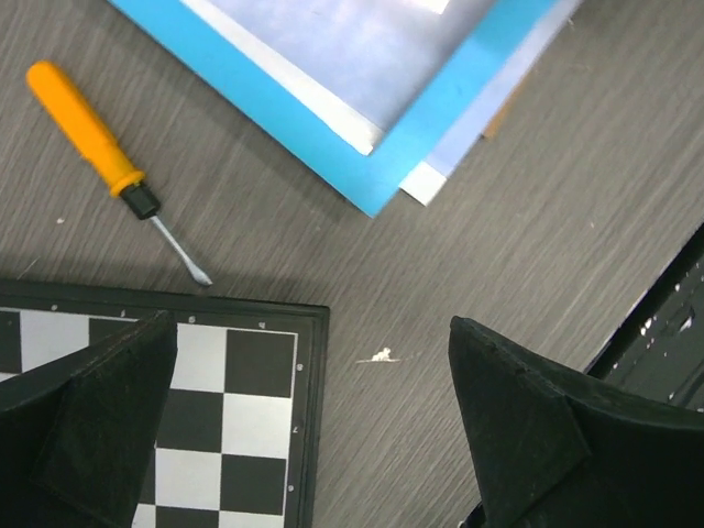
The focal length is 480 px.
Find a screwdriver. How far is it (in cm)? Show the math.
Pixel: (78, 121)
Endpoints: (34, 65), (206, 285)
Apparent size = √((206 − 34)² + (285 − 65)²) = 279 px
True size ≈ 13.3 cm
Distance from the camera = focal length × true size / apparent size = 480 × 13.3 / 279 = 22.9 cm
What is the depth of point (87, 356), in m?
0.105
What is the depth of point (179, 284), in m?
0.259
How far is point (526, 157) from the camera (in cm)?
24.1
